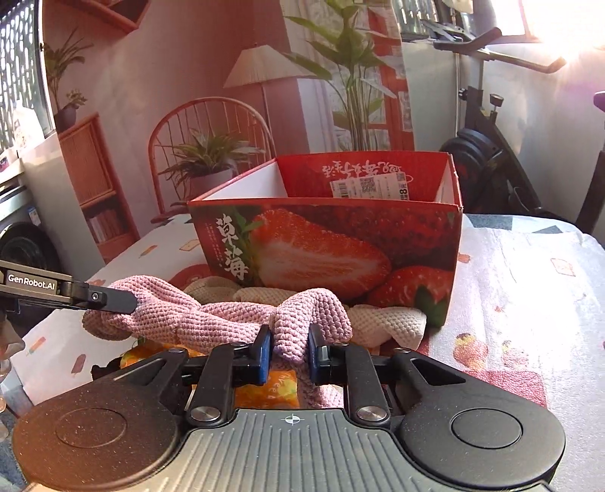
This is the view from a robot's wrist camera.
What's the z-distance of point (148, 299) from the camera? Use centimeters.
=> 20.9 centimeters.
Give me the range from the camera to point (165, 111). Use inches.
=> 28.9 inches.
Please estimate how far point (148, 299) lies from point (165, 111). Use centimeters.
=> 77.9 centimeters.
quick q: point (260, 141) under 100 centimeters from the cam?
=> Yes.
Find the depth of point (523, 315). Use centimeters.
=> 22.5 centimeters.
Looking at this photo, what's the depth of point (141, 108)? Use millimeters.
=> 711 millimeters.
